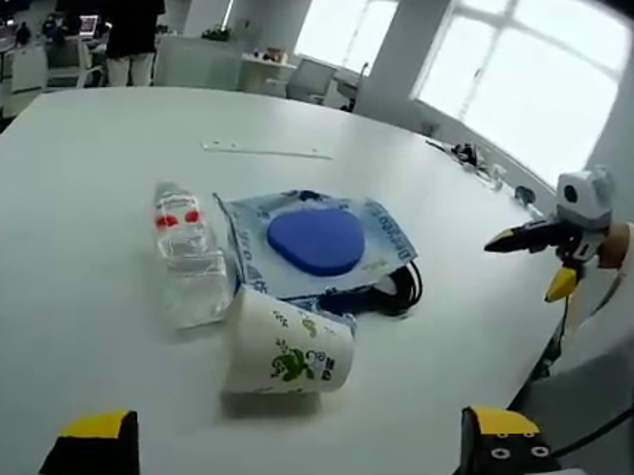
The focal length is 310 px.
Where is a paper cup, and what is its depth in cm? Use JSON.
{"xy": [288, 350], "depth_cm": 18.8}
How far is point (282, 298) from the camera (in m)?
0.25
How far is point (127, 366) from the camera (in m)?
0.20
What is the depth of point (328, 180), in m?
0.55
